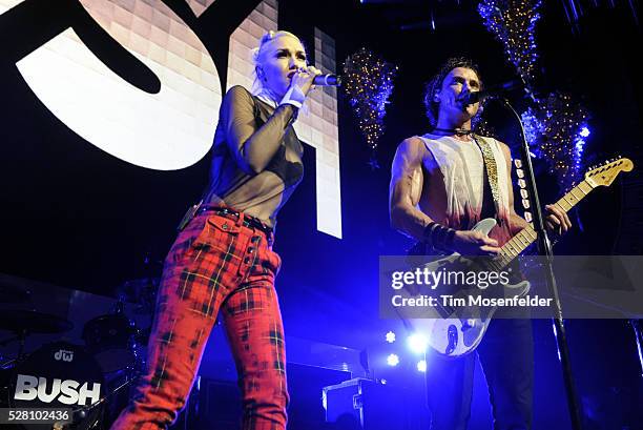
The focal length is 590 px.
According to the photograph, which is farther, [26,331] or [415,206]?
[26,331]

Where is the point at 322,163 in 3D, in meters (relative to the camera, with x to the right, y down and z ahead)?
(0.00, -0.42, 4.75)

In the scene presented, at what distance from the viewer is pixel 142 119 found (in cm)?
371

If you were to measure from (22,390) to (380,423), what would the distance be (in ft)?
8.14

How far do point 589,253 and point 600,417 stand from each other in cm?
116

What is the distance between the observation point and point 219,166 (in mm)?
1981

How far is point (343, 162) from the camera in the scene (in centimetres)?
528

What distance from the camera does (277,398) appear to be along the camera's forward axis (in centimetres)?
171

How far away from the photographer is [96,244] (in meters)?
3.79

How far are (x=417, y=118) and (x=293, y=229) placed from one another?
1.88m

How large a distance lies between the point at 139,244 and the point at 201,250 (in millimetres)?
2334

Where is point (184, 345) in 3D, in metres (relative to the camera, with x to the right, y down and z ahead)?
(-0.38, 0.36, 1.64)

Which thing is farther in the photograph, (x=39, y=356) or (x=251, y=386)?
(x=39, y=356)

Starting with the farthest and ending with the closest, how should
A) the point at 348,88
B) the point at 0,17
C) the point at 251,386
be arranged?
the point at 348,88, the point at 0,17, the point at 251,386

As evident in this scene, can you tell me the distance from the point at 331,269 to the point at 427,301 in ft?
8.05

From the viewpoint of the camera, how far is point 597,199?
4473 millimetres

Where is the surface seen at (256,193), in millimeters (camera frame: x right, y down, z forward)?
(-210, -68, 1906)

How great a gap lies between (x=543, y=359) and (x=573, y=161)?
1547mm

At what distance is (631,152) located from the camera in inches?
170

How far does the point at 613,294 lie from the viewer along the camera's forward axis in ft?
13.5

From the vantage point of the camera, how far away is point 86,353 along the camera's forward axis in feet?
13.5

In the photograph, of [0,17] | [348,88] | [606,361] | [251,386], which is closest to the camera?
[251,386]
